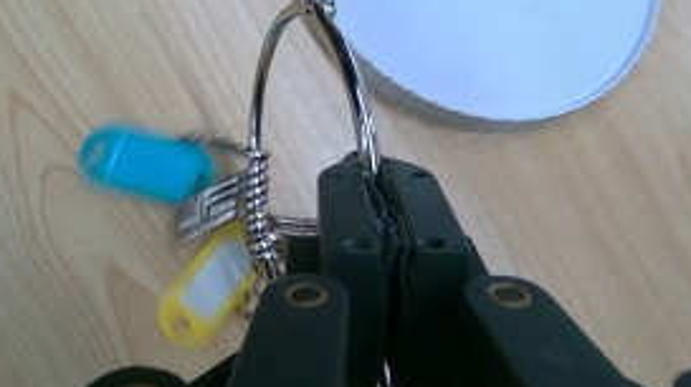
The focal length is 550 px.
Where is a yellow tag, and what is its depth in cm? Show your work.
Pixel: (206, 289)
Opposite edges: (185, 266), (239, 308)
Span in the image = √((239 - 185)² + (308 - 266)²) = 68 px
Physical span ≈ 2.4 cm
Depth = focal length × physical span / span in the image = 550 × 2.4 / 68 = 19.4 cm
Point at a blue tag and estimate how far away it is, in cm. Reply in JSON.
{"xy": [143, 163], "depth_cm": 19.2}
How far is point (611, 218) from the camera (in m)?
0.234
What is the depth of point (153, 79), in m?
0.206
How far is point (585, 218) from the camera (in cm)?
23.2
